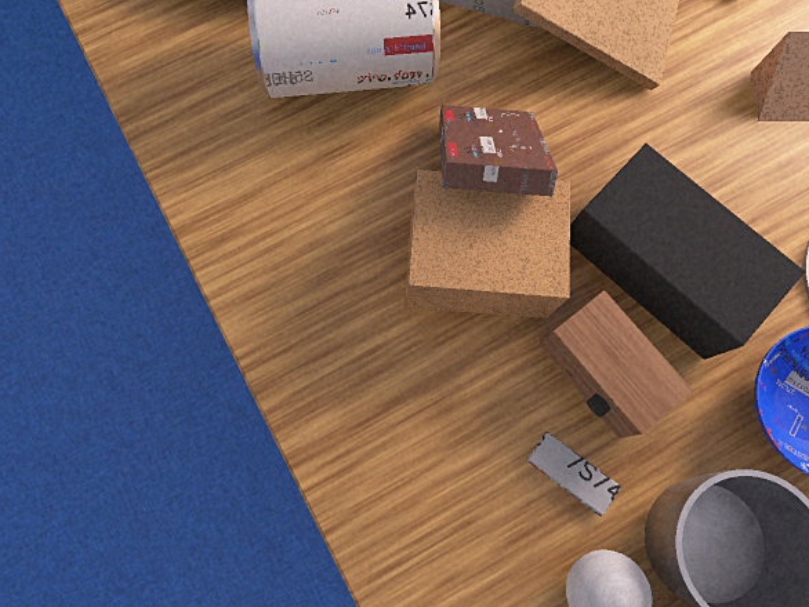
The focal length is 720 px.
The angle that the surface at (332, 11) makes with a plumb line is 72 deg.
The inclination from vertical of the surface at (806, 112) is 38 deg.
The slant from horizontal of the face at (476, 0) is 90 deg.
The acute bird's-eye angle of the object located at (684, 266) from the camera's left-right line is 43 deg.
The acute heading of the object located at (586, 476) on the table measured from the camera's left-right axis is 37 deg.
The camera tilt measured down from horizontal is 76 deg.
